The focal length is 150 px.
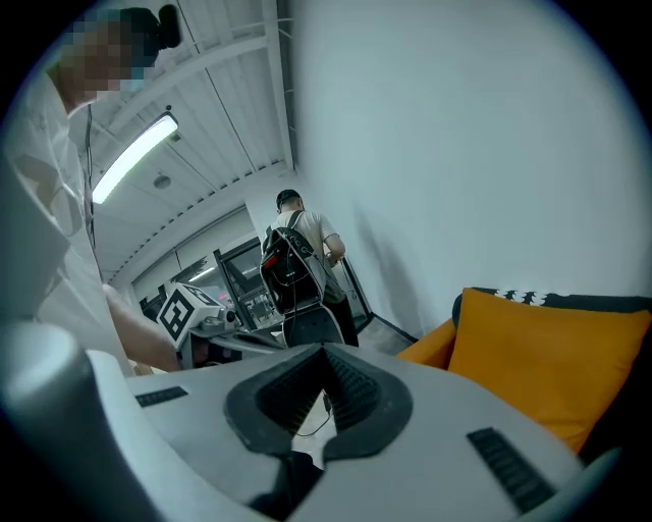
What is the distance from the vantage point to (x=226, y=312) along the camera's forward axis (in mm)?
213

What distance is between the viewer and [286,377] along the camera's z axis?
2.74 inches

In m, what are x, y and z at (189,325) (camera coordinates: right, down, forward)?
(-0.181, 0.082, 0.156)

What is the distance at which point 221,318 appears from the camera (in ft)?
0.67

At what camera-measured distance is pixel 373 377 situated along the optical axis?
62 millimetres

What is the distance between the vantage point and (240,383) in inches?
2.00

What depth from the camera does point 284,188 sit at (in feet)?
7.64

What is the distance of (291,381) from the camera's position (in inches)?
2.89

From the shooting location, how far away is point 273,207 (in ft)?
7.60

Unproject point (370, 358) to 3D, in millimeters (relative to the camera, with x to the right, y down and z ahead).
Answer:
(25, 55, 80)

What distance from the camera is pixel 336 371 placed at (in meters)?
0.09

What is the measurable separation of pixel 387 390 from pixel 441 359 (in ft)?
2.24

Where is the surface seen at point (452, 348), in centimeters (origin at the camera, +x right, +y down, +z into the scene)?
(50.1, 33.7, 46.7)
